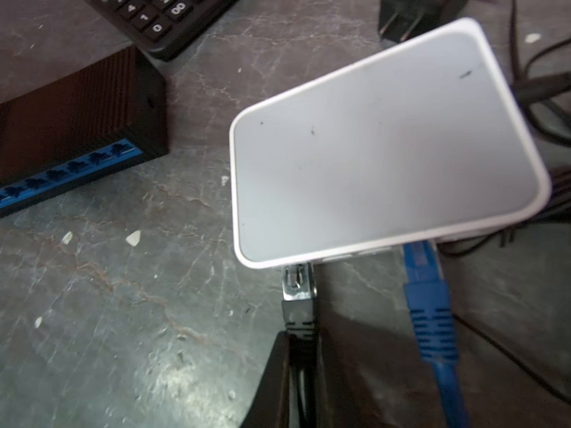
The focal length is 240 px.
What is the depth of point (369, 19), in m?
0.159
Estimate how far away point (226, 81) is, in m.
0.166
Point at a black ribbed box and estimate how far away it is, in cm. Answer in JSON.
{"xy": [85, 127], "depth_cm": 13.7}
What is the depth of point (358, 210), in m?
0.086
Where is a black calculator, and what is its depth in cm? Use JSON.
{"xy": [161, 24], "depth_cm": 17.8}
